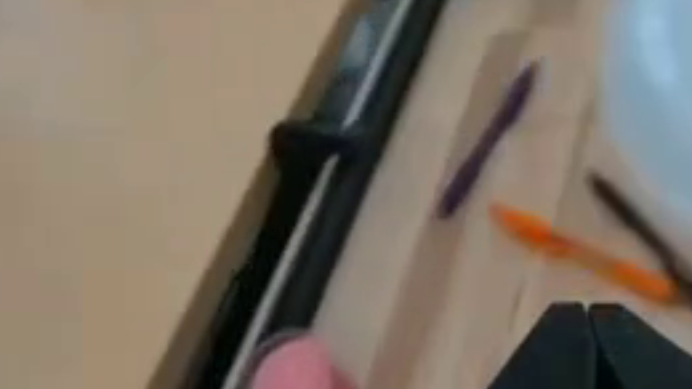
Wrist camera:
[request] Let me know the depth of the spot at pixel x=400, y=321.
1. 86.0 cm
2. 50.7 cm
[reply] 2
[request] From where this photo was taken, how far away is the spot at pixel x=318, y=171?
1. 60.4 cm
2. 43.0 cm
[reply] 1
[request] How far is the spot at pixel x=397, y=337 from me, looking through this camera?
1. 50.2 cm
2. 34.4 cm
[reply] 1
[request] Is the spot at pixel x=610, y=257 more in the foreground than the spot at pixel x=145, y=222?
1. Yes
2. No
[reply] 1
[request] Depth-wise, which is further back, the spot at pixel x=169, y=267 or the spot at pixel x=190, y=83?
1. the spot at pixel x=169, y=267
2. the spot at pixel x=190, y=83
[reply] 2
